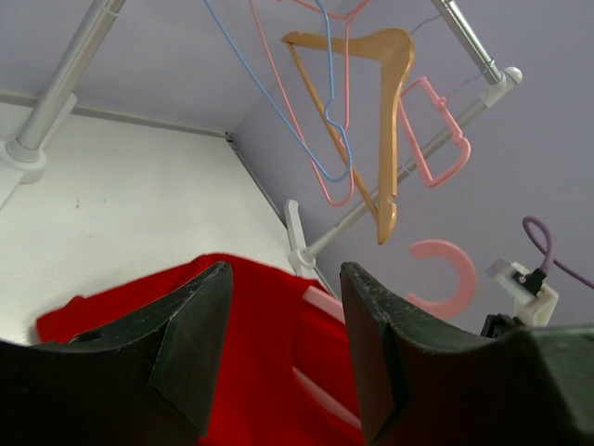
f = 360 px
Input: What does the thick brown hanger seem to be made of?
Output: It seems to be made of wood.
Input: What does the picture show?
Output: Two dark gripper fingers are in front of a red cloth, with several hangers on a metal rail and pale walls behind.
Input: Where along the depth axis is the t-shirt @ x=260, y=372, counting from the camera in cm?
Output: I'd say 41.0 centimetres.
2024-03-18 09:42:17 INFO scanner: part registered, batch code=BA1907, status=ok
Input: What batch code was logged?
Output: BA1907
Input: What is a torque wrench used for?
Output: It is used to tighten bolts or nuts to a set torque.
Input: Is the spot at x=129, y=59 less than 200 centimetres out from the lens? (Y/N)
Output: Y.
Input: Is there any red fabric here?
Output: Yes, there is red fabric in view.
